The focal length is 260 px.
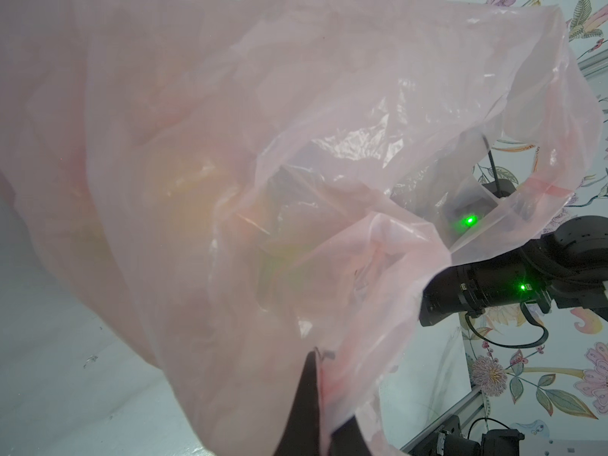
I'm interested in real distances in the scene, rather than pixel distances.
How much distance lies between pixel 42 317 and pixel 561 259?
0.412 meters

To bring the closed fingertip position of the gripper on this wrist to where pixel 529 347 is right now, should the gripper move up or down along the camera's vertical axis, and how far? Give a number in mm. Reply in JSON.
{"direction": "down", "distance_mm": 238}

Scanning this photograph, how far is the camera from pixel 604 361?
521mm

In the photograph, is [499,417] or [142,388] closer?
[142,388]

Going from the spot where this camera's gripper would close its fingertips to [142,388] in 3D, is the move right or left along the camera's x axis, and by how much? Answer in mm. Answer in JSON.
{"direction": "left", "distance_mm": 130}

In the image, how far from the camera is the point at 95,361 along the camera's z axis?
193mm

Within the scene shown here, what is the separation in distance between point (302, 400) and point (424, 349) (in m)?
0.535

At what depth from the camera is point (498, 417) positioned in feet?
2.106

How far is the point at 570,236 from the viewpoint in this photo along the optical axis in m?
0.220

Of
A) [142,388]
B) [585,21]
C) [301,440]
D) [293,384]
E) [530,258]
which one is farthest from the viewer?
[585,21]

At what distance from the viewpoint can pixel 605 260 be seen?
198mm

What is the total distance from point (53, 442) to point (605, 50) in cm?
113.0

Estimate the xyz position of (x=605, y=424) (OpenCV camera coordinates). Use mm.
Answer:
(648, 394, 507)

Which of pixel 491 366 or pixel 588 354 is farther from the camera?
pixel 491 366

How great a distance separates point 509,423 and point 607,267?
674 millimetres

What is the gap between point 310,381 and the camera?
3.15 inches

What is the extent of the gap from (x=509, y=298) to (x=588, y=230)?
9.0cm

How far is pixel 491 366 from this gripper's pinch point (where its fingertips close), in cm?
82.7

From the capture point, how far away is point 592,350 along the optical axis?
1.759 ft

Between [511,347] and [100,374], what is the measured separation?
2.802 ft

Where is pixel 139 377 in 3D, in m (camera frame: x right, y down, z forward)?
(-0.125, 0.107, 0.207)

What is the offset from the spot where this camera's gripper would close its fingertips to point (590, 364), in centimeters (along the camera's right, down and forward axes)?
(64.2, 24.1, 44.0)

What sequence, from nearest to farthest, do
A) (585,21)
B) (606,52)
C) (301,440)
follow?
(301,440)
(585,21)
(606,52)

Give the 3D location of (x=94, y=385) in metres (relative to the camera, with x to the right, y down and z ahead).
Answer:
(-0.145, 0.103, 0.191)

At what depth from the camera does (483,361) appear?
68.7 cm

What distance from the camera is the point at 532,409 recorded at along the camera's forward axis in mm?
596

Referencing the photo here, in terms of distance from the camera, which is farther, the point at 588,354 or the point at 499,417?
the point at 499,417
